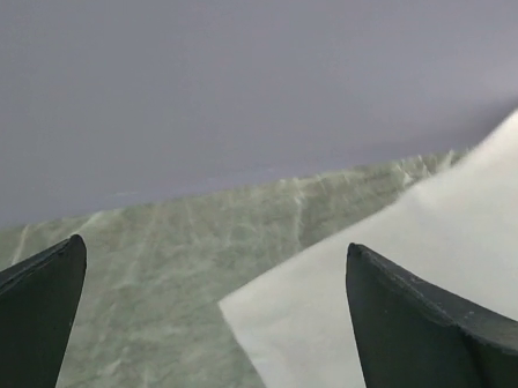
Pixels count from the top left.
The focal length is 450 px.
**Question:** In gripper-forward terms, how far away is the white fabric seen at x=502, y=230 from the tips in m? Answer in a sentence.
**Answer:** I'd say 0.081 m.

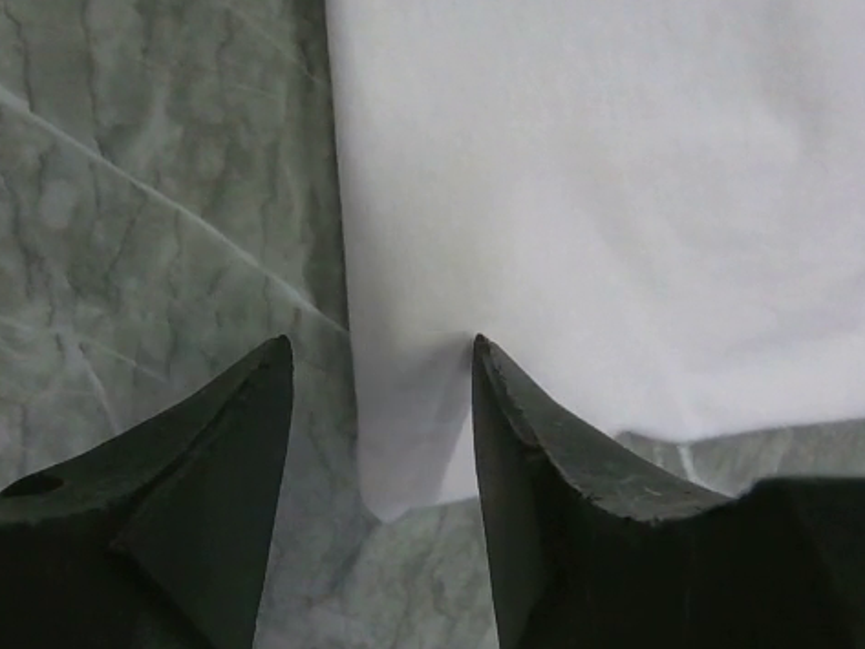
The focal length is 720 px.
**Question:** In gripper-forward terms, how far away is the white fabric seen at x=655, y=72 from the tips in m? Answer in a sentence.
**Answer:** I'd say 0.060 m.

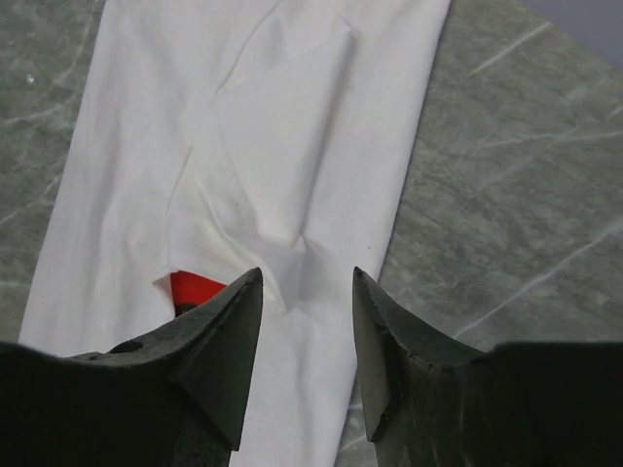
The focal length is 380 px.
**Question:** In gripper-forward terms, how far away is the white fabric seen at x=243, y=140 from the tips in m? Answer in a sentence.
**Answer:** I'd say 0.156 m.

